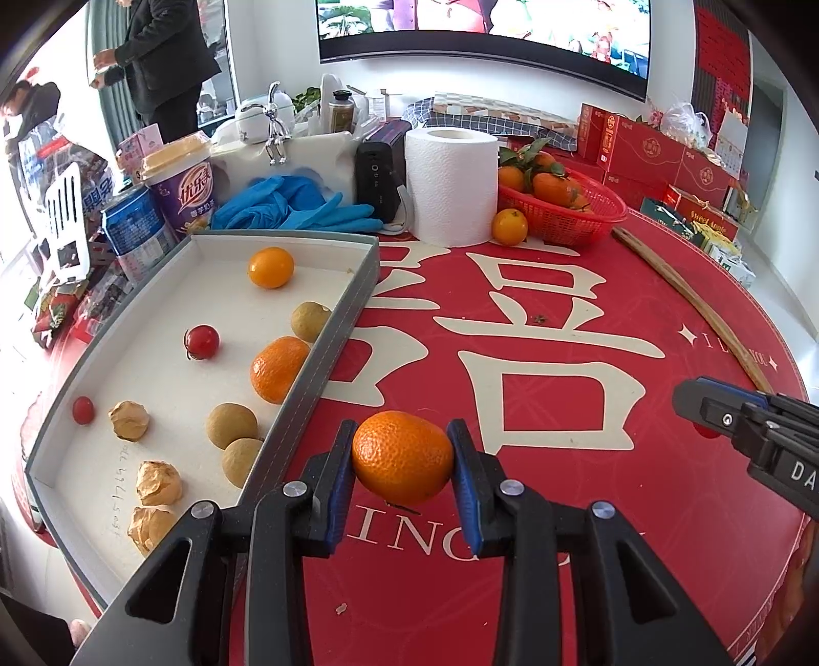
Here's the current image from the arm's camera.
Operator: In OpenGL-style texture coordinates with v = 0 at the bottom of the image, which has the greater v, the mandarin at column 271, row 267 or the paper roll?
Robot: the paper roll
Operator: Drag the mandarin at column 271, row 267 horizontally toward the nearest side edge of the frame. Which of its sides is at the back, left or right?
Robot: right
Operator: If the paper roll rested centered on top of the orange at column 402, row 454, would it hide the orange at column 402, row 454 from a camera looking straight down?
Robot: yes
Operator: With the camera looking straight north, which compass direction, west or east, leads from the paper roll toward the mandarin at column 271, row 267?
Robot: west
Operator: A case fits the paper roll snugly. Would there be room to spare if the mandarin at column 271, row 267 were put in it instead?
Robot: yes
